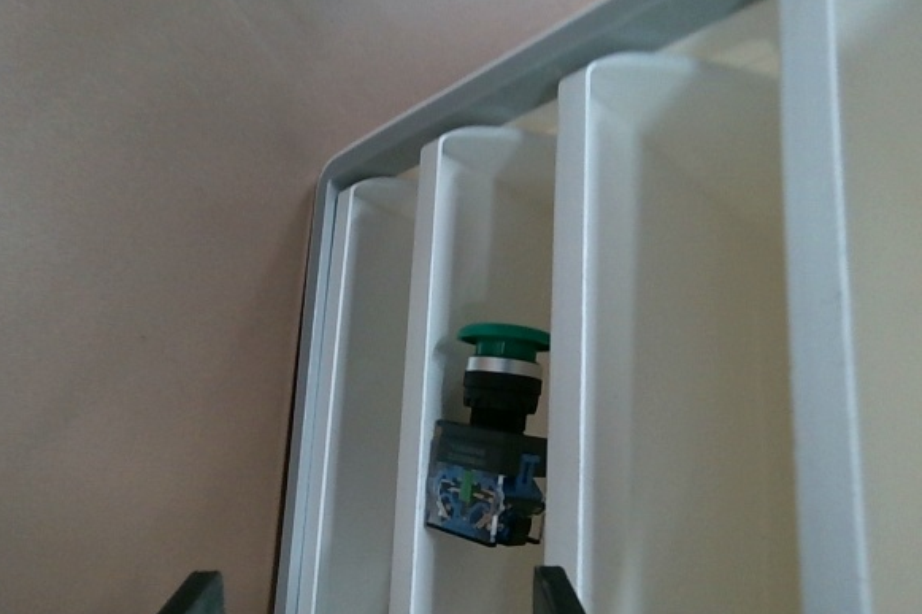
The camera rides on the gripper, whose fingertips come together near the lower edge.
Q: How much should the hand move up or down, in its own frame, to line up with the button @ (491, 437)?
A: up by 3.2 cm
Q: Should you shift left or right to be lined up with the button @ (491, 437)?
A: right
